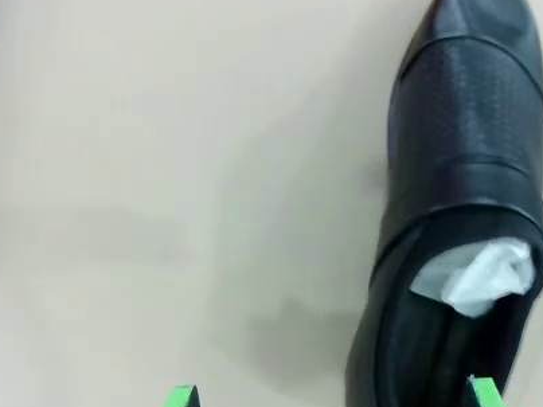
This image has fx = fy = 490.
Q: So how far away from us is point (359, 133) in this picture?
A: 26.4 centimetres
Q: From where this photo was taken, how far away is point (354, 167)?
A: 26.4 centimetres
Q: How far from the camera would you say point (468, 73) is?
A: 21.1 centimetres
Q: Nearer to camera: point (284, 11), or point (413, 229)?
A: point (413, 229)
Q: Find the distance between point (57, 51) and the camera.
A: 27.1 centimetres
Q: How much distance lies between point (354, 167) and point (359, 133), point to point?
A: 1.9 centimetres
